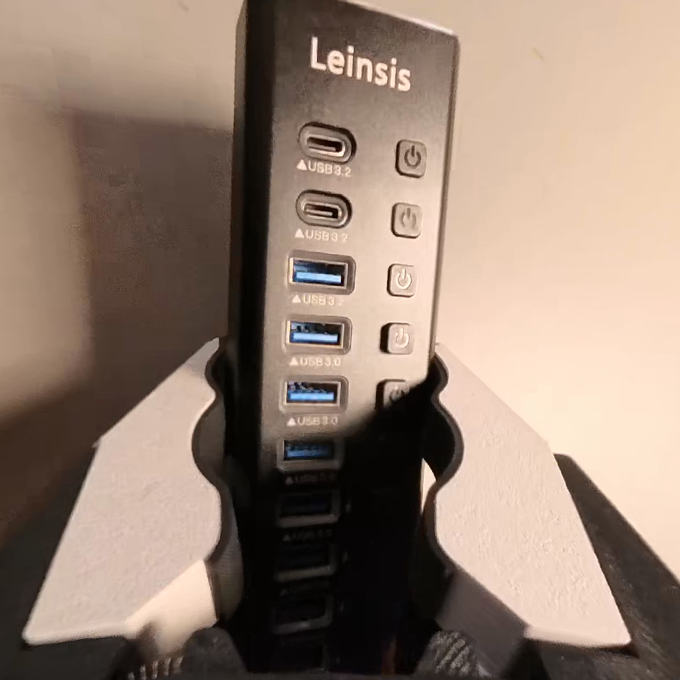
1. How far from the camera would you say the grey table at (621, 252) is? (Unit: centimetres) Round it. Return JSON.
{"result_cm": 20}
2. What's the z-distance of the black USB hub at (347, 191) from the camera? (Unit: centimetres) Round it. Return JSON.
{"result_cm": 11}
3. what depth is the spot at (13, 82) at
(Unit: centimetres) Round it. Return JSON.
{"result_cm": 15}
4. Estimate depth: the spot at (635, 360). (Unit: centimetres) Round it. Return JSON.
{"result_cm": 19}
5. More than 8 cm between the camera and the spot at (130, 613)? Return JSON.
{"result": false}
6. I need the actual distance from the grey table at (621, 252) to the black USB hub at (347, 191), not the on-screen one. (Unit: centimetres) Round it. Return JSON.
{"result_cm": 14}
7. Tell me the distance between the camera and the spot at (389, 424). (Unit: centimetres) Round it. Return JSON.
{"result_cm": 11}
